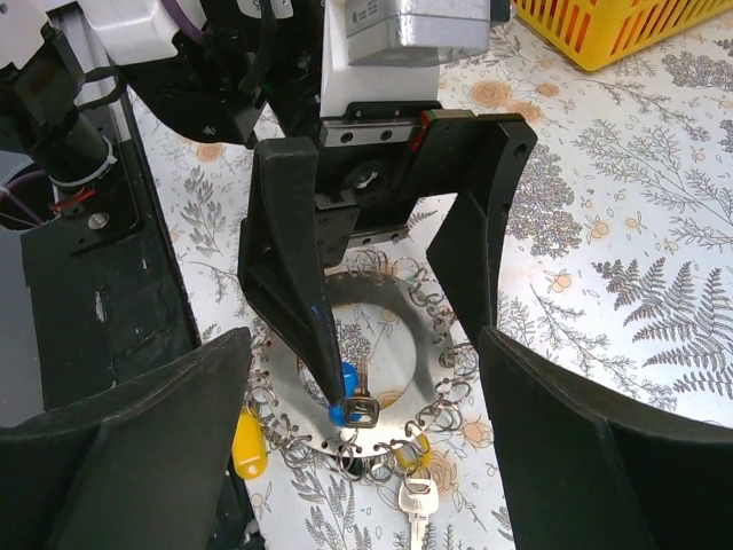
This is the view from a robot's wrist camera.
Prompt: quick check: point 184,92 or point 711,508 closer to cam?
Response: point 711,508

Prompt: I need to know: is point 229,55 over 56 cm from the camera?
Response: no

Prompt: How far off is point 5,293 from point 184,92?
Response: 28.3 cm

Prompt: From the camera, how far is point 430,33?
Response: 14.9 cm

Prompt: Point 53,201 is how far from point 430,33?
Response: 45.0 cm

Prompt: Which one is more in the foreground, point 53,201 or point 328,469?
Response: point 328,469

Prompt: I'd like the distance from the camera to point 5,293.
Response: 39.5 cm

Prompt: Point 229,55 and point 711,508: distance?
Response: 27.1 cm

